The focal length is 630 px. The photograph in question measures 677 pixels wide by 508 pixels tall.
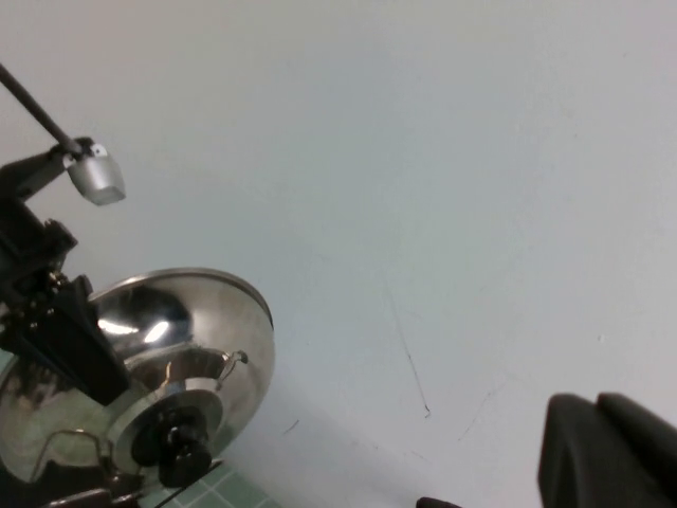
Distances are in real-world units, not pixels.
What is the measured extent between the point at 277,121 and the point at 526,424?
351 mm

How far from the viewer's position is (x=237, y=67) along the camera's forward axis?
60.3cm

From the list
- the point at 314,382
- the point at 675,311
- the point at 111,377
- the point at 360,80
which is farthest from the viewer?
the point at 314,382

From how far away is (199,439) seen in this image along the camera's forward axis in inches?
15.97

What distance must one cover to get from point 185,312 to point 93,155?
0.11 meters

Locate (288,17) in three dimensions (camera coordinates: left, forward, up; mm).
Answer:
(40, 568, 225)

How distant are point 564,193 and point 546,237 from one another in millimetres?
37

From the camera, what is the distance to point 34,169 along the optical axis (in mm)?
355

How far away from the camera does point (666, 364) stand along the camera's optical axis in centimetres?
48.0

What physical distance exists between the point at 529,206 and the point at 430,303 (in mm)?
121

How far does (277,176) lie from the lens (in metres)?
0.61

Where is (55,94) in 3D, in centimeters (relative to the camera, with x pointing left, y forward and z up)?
(31.4, 72.5, 20.0)

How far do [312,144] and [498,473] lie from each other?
340 mm

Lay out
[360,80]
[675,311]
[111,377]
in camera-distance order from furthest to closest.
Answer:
1. [360,80]
2. [675,311]
3. [111,377]

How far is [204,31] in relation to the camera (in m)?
0.61

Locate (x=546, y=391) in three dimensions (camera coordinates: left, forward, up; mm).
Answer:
(-177, 530, -100)

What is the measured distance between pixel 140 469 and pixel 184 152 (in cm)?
35.0

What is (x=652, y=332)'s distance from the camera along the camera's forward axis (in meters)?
0.48

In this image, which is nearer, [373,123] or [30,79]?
[373,123]

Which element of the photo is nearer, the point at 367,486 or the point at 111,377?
the point at 111,377

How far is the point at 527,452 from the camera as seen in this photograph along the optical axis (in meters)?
0.55

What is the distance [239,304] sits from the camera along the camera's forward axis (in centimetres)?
43.0

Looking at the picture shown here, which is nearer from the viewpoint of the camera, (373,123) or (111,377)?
(111,377)
